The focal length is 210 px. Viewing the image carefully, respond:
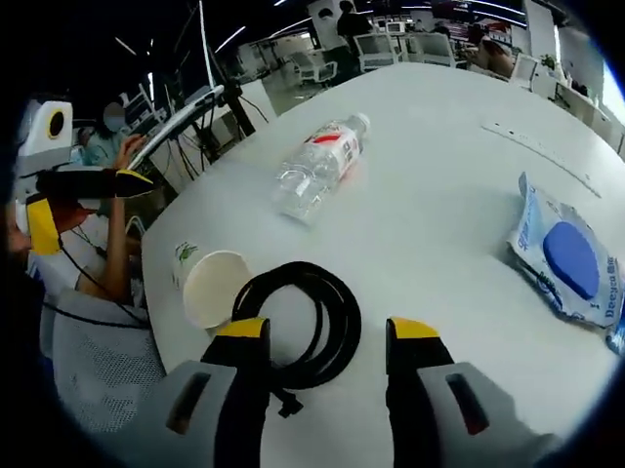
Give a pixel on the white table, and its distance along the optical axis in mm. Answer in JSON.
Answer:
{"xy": [439, 195], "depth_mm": 190}

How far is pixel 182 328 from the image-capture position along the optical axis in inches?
6.88

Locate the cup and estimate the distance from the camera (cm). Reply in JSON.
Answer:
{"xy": [210, 286], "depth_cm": 14.8}

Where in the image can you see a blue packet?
(566, 263)

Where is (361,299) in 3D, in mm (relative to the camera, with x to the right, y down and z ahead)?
(31, 56, 152)

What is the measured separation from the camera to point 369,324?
138 mm

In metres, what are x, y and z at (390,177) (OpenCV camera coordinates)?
(0.078, -0.058, 0.225)

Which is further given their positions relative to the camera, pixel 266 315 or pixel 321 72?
pixel 321 72

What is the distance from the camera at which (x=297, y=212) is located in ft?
0.713

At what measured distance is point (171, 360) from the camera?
0.493 feet

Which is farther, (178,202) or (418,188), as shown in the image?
(178,202)

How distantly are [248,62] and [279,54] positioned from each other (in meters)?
0.794

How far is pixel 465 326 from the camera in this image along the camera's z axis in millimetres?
113

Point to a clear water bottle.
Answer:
[317, 166]

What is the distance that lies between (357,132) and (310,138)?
2.68 inches

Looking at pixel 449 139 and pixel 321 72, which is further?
pixel 321 72

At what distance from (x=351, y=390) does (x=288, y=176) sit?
197mm

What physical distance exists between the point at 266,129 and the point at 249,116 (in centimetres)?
146.2

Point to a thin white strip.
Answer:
[532,146]

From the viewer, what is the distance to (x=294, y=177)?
200 millimetres

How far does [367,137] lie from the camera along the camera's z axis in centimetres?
29.0

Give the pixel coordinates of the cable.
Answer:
(344, 297)

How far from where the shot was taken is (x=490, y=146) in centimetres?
21.2
